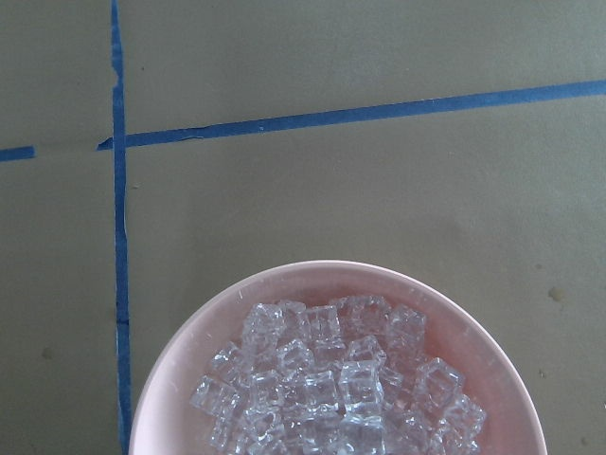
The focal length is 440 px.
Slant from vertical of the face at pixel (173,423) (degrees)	14 deg
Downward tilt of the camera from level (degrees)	82 deg
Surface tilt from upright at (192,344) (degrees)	13 deg
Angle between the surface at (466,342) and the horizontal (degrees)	77 deg
